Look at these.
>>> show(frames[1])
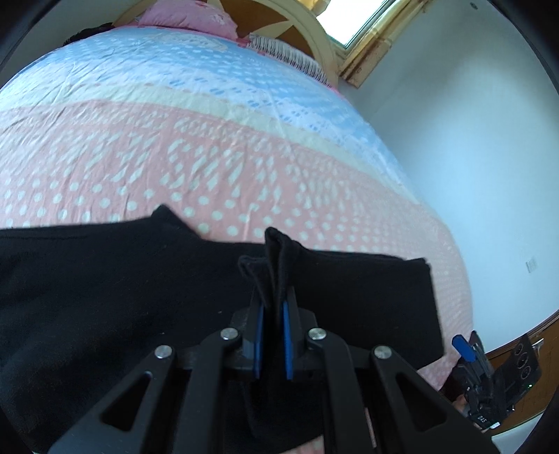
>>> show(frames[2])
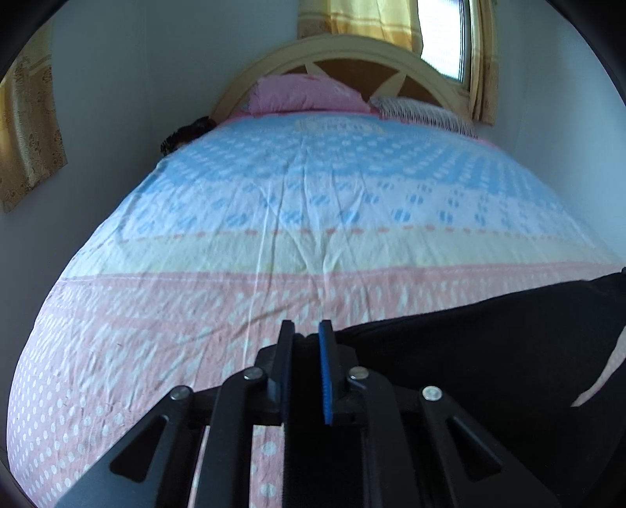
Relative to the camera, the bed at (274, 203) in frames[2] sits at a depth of 32 cm.
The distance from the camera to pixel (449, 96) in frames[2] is 115 cm.
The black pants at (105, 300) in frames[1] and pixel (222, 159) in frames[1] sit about 18 cm from each other.
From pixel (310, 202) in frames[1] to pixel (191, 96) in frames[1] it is 24 cm.
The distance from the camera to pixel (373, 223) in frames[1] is 29 cm.
